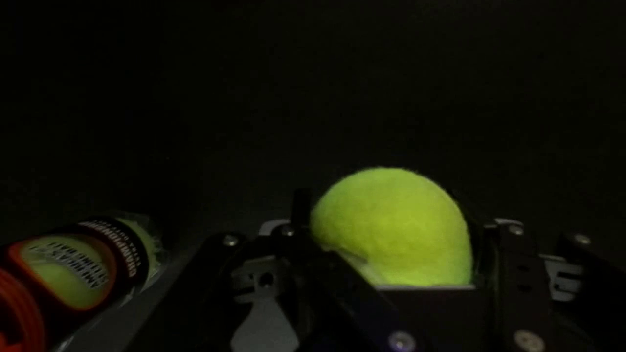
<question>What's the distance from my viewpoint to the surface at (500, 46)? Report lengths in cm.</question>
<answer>28.8 centimeters</answer>
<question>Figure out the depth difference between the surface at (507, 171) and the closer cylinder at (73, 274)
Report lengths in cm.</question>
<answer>7.9 centimeters</answer>
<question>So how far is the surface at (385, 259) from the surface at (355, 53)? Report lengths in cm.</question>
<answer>21.7 centimeters</answer>
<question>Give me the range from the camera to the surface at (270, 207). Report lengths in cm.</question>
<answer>32.3 centimeters</answer>
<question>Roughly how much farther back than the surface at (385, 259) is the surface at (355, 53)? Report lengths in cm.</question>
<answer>17.1 centimeters</answer>
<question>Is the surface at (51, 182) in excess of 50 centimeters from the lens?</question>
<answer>no</answer>
